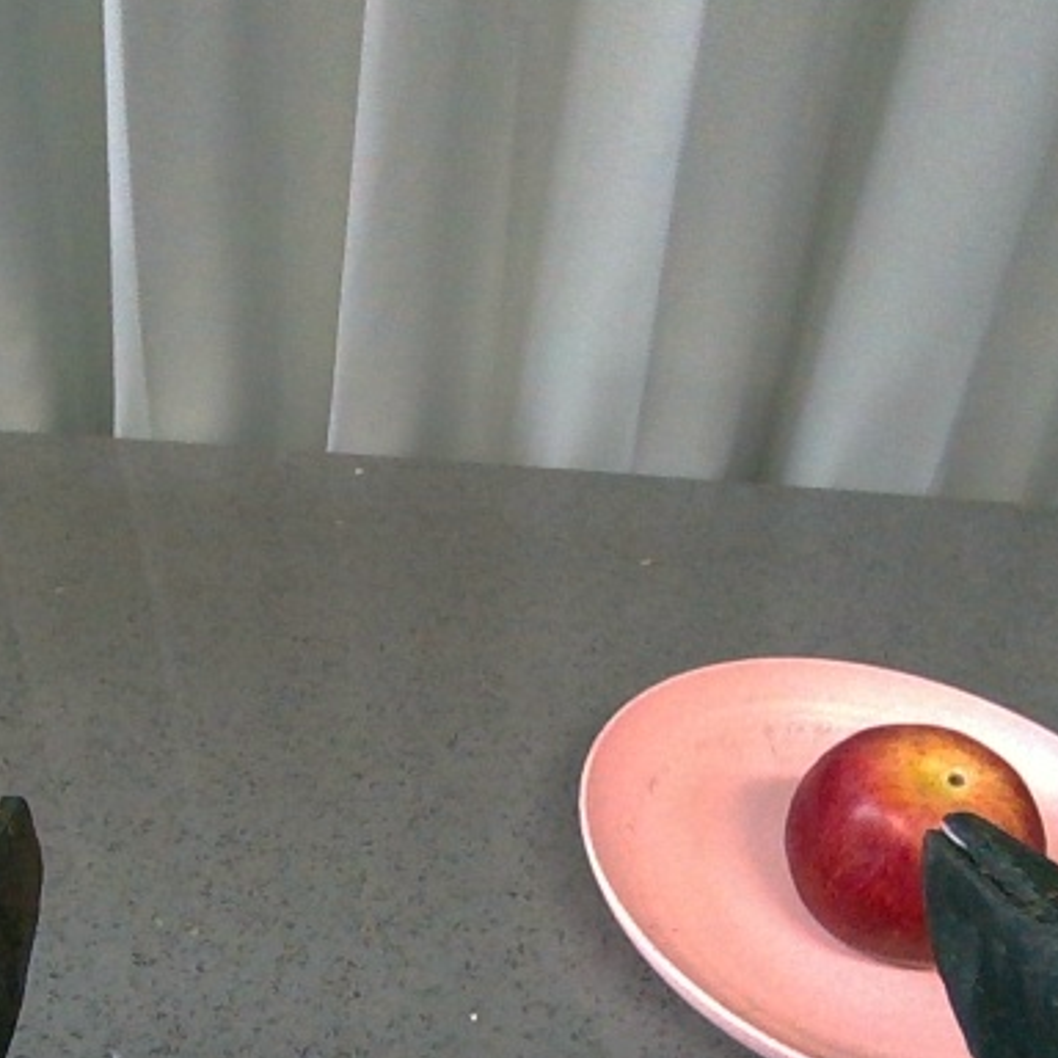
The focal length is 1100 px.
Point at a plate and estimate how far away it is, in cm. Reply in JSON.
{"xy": [690, 819], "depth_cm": 44.4}
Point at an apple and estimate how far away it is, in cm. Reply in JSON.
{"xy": [883, 819], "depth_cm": 36.0}
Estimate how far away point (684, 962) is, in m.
0.376
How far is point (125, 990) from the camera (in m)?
0.375
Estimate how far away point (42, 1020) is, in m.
0.364
